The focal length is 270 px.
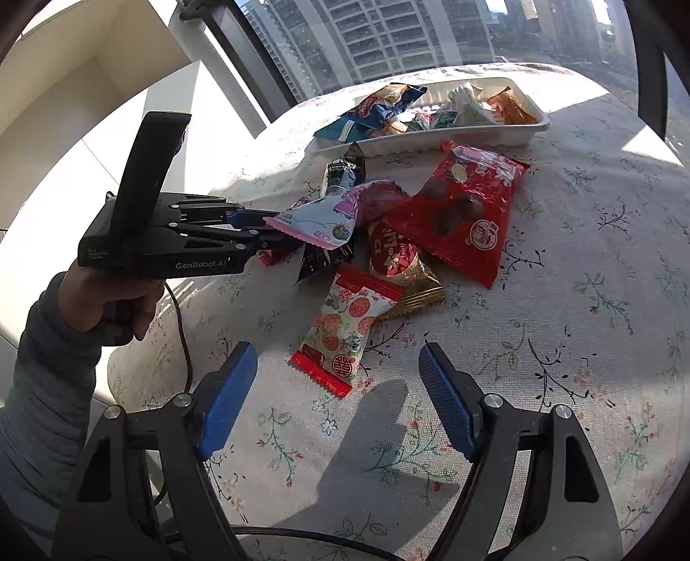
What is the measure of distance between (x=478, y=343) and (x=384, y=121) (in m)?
0.253

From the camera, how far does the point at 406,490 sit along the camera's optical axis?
9.9cm

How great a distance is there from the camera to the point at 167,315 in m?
0.293

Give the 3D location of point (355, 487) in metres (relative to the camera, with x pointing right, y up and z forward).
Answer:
(0.012, -0.106, 0.110)

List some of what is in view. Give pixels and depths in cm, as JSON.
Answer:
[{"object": "big red shiny bag", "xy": [466, 212], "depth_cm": 14.0}, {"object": "ribbed tray", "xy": [531, 130], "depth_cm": 16.6}, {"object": "gold-edged packet", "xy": [401, 268], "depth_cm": 15.8}]

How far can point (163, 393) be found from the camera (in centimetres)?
22.6

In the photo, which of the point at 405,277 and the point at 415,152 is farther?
the point at 415,152

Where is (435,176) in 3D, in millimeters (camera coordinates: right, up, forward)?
(65, 70, 151)

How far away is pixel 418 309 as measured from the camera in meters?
0.156

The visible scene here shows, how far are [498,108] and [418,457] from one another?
1.141ft

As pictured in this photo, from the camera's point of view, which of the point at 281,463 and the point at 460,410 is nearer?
the point at 460,410

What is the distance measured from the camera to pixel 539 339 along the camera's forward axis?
0.111 metres

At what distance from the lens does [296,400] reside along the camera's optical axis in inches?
6.14

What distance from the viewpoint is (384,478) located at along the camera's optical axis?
0.353ft

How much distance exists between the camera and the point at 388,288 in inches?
6.07

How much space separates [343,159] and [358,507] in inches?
10.80

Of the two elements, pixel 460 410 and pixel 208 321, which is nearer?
pixel 460 410

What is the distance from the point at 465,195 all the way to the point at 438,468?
0.151 metres
